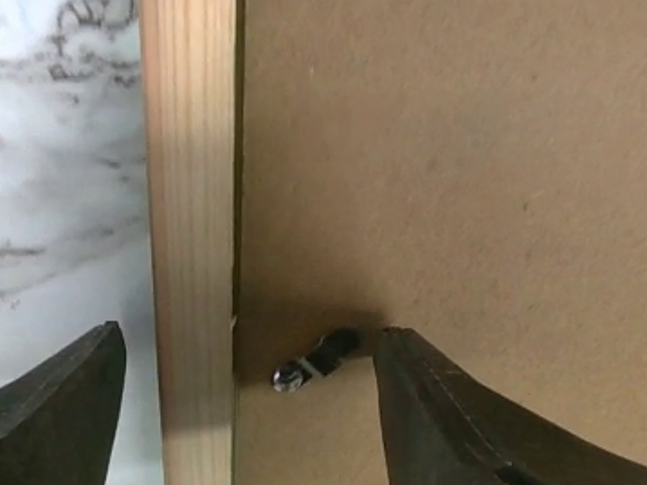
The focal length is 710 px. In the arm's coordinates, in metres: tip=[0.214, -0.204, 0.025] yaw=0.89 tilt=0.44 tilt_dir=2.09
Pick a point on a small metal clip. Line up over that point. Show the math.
Small metal clip: at (312, 361)
Spot straight below the gripper: (249, 320)
Gap right in the picture ≈ 0.014 m
Gap up in the picture ≈ -0.011 m
Picture right, in the arm's axes = (cos(yaw), sin(yaw)) = (cos(0.89), sin(0.89)) = (0.629, 0.777)
Picture up, in the arm's axes = (-sin(yaw), cos(yaw)) = (-0.777, 0.629)
Move = gap right × picture right + gap up × picture up = 0.014 × (0.629, 0.777) + (-0.011) × (-0.777, 0.629) = (0.017, 0.004) m
New position = tip + move = (0.214, -0.204) + (0.017, 0.004) = (0.231, -0.200) m
Distance to move = √(0.017² + 0.004²) = 0.017 m
Lined up before moving (within 0.02 m)? 0.017 < 0.02, so yes
